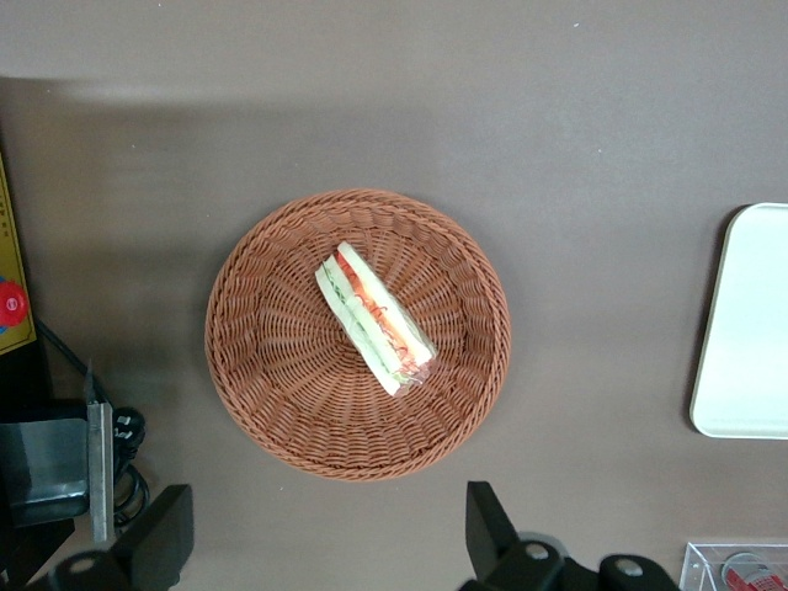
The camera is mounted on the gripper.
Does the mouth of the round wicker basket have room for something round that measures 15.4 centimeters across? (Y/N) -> Y
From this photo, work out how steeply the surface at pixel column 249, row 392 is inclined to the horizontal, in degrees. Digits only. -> 59
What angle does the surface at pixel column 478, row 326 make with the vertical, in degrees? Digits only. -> 27
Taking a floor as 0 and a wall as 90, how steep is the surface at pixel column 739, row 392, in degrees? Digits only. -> 1
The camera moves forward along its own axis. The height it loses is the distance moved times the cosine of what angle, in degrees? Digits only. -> 12
